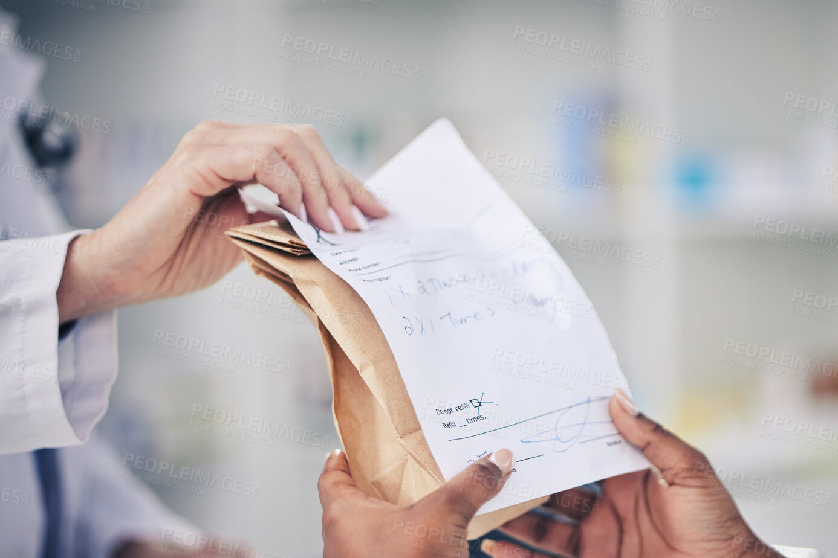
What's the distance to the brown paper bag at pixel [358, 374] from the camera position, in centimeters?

about 45.2 cm

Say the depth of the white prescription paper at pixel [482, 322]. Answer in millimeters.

about 460 mm

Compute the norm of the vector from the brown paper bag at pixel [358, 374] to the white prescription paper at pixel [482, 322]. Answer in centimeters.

about 6.6 cm

